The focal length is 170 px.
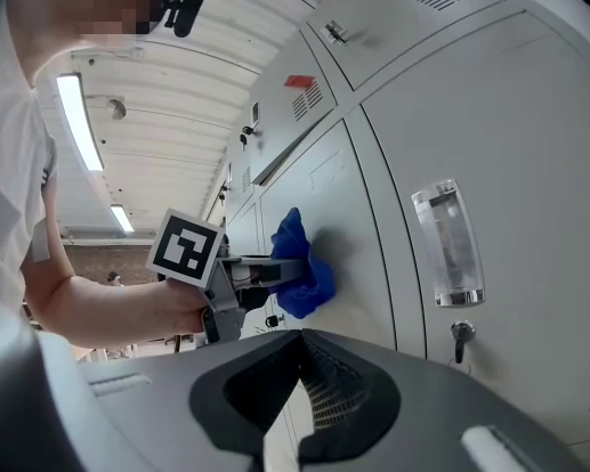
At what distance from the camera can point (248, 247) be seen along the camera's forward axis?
18.19 inches

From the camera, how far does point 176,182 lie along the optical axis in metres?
2.44

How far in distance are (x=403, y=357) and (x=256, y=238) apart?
39.2 cm

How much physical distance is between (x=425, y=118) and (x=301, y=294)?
0.25m

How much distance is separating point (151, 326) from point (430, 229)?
29.7 cm

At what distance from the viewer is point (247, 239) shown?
1.546 ft

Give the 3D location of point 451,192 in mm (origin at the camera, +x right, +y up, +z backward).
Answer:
(133, 40, -115)

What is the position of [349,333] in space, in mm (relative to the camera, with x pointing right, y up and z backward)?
(68, -122, -191)

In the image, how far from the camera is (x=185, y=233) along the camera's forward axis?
155 mm

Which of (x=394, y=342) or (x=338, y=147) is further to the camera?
(x=338, y=147)

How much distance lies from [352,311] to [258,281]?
0.12m

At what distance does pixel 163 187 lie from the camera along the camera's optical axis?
2.45 m

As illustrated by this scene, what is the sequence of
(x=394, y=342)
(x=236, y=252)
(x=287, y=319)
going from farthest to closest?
1. (x=236, y=252)
2. (x=287, y=319)
3. (x=394, y=342)

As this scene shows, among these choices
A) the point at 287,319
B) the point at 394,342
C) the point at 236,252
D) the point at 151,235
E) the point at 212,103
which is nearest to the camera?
the point at 394,342

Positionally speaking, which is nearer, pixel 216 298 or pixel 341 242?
pixel 216 298

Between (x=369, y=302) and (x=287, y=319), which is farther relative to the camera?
(x=287, y=319)

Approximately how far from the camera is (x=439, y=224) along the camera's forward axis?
123 millimetres

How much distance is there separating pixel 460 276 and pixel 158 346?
488.2 cm

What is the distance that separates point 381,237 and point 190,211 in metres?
4.06

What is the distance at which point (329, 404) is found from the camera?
67 millimetres

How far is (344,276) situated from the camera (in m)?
0.20

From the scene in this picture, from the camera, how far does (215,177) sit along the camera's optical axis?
2545mm

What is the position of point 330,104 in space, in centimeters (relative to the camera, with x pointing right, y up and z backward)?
(5.3, 20.7, -23.3)
